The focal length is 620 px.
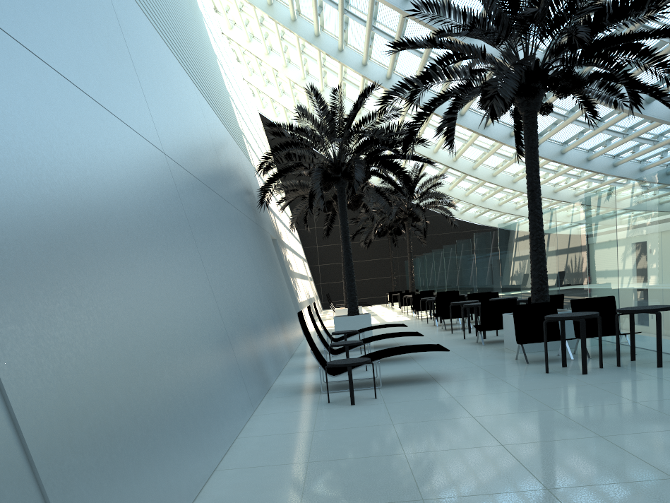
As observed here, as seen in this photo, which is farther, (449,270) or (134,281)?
(449,270)

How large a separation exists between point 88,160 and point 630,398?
220 inches

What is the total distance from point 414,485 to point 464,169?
2606 centimetres

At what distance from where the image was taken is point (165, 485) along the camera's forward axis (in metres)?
3.82

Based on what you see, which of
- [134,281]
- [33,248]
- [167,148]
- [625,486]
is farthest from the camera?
[167,148]

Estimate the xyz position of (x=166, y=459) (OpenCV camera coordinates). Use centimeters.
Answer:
(-115, 140, 401)

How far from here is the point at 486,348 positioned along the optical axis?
11722 mm

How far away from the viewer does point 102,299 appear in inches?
157

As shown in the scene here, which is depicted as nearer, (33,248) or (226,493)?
(33,248)

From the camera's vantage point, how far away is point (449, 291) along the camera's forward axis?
75.3 ft

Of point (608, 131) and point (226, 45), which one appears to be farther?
point (226, 45)

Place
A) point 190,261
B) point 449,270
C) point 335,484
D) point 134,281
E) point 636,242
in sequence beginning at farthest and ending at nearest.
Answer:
point 449,270, point 636,242, point 190,261, point 134,281, point 335,484

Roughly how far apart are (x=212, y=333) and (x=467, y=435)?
298 centimetres

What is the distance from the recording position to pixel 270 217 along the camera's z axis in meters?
21.3

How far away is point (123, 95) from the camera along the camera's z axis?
6.68 metres

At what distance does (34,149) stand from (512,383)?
609cm

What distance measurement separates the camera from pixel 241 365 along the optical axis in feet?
25.3

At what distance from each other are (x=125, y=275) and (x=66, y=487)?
2.15 meters

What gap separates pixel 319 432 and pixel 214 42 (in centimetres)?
1914

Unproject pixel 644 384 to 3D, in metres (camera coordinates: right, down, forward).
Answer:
(3.55, 1.51, 6.95)

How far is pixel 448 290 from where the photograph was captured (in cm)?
2481

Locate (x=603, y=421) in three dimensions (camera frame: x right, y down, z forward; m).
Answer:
(2.46, 1.53, 5.47)

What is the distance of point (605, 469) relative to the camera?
4.14 meters
